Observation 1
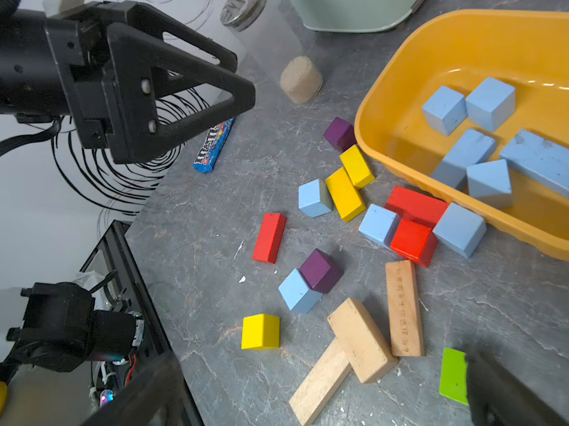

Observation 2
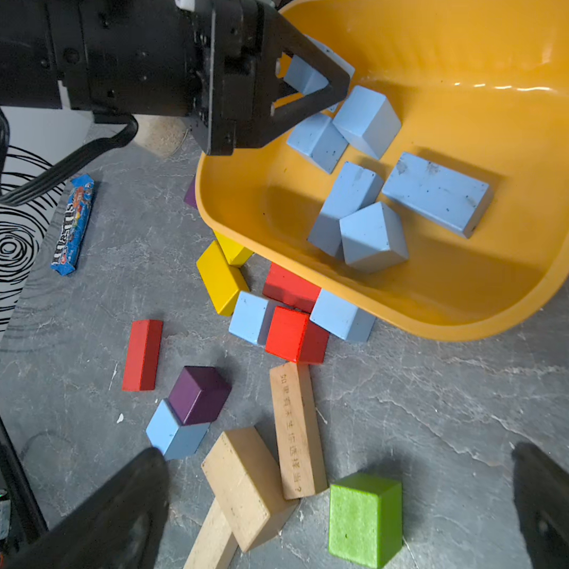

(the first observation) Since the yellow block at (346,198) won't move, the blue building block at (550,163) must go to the left in the image to meet it.
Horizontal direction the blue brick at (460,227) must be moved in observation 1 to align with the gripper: left.
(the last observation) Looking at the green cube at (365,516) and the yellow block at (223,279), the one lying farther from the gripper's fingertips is the yellow block.
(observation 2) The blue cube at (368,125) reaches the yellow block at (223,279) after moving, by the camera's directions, 11.5 cm left, 9.7 cm down and 6.8 cm forward.
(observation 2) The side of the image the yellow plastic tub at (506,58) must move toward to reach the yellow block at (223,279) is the left.
